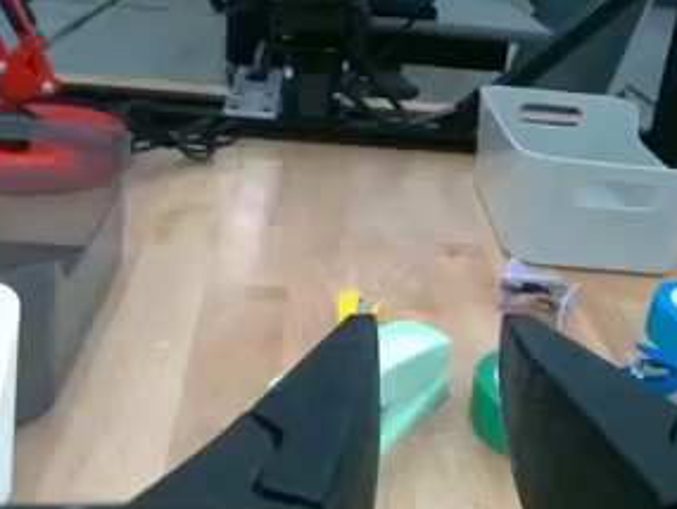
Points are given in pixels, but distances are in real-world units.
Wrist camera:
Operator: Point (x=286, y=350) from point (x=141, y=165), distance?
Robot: It's about 283 mm.
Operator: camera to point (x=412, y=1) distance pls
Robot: Point (x=412, y=1) sits about 1013 mm away.
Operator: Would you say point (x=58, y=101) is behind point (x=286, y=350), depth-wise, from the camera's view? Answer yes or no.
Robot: yes
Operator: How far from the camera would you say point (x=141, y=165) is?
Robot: I'd estimate 632 mm.
